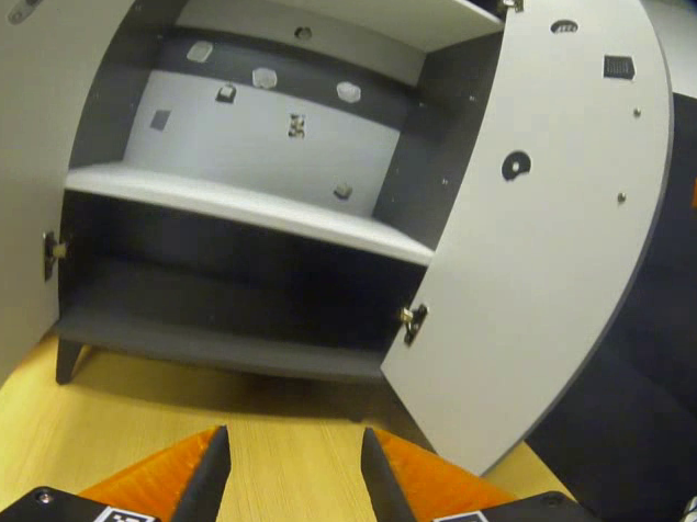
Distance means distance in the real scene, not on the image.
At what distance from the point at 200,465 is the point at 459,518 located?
0.09 meters

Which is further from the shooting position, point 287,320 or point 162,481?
point 287,320

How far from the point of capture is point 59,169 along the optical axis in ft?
0.79

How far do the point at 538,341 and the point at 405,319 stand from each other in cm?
18.5

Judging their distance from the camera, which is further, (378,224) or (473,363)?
(378,224)

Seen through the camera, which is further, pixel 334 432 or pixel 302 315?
pixel 302 315

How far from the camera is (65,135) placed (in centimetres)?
23.0

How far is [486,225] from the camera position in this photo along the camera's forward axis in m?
0.36

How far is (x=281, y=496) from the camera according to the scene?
295 millimetres

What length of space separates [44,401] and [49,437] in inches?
2.66

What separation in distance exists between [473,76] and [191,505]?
2.003ft

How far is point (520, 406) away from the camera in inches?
9.89

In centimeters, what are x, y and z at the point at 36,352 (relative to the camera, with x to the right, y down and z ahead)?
(-46.1, 14.7, 35.3)

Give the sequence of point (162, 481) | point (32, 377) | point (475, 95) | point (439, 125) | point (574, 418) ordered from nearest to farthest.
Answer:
point (162, 481), point (32, 377), point (475, 95), point (439, 125), point (574, 418)

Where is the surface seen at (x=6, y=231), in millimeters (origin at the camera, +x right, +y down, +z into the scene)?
(-258, -34, 172)

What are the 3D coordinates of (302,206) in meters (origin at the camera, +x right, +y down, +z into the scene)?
(-0.068, -0.094, 0.520)

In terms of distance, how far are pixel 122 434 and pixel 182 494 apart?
338 mm

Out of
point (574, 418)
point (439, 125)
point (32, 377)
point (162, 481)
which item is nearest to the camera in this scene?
point (162, 481)

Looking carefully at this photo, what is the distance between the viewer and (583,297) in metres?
0.24

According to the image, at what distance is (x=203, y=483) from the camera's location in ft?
0.28

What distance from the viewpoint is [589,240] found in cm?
24.4

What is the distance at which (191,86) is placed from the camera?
0.50 meters

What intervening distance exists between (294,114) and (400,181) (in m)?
0.23
